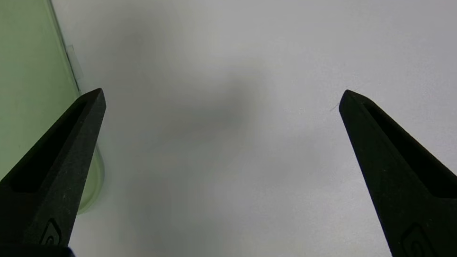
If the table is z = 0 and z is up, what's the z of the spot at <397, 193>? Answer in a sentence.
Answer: It's 16.2 cm up.
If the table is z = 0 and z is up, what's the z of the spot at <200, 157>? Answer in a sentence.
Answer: It's 0.0 cm up.
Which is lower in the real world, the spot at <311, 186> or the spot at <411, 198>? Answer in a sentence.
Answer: The spot at <311, 186> is lower.
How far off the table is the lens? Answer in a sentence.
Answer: It's 25.0 cm up.
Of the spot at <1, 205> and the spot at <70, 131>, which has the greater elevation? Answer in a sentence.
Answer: It's the spot at <1, 205>.
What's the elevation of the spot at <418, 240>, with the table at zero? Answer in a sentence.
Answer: It's 17.1 cm up.
